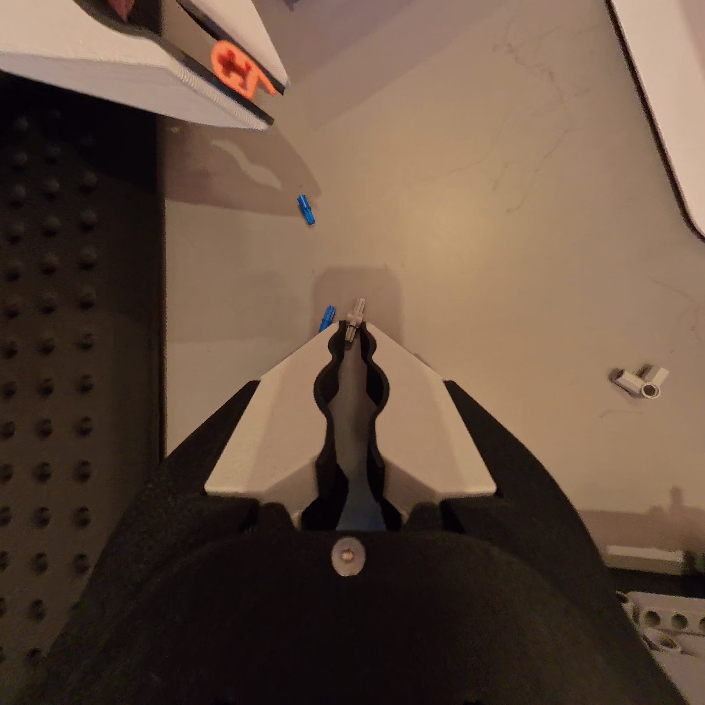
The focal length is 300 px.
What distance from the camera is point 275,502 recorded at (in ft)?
0.198

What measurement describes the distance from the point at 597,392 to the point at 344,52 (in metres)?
0.234

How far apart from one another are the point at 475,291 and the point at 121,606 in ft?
0.534

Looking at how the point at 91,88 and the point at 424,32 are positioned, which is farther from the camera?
the point at 424,32

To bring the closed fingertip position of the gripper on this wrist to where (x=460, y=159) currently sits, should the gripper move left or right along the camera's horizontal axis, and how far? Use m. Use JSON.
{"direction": "right", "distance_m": 0.058}

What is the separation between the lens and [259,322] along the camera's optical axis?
16.6 cm

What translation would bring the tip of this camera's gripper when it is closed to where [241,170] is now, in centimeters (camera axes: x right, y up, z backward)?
(-6.7, 9.3, -2.4)

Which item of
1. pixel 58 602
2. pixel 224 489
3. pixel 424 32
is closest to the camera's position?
pixel 224 489

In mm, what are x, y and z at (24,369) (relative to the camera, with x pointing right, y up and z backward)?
(-173, -9, -156)

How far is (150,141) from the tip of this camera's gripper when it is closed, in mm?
164

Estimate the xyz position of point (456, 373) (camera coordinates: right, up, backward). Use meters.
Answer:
(0.053, -0.011, -0.150)

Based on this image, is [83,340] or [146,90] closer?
[146,90]

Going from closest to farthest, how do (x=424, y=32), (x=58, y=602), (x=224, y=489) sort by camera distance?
(x=224, y=489), (x=58, y=602), (x=424, y=32)

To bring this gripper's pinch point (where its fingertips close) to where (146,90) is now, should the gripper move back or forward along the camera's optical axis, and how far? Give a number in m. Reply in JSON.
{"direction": "back", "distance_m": 0.076}

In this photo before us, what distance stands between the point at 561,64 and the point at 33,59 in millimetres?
224

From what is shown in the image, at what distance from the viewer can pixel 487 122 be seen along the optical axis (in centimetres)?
16.1

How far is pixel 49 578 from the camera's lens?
143 millimetres

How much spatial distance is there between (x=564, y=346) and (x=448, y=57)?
0.172m

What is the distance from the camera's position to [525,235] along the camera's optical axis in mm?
153

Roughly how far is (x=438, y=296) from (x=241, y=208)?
125 millimetres

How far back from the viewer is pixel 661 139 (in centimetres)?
14.6

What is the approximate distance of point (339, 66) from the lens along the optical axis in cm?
17.5

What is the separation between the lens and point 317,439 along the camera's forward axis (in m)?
0.075

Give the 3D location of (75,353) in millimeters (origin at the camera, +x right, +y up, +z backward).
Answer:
(-144, 0, -154)

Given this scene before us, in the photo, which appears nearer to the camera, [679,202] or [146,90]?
[146,90]

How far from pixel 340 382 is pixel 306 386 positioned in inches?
2.62

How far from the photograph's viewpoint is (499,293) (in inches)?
5.97
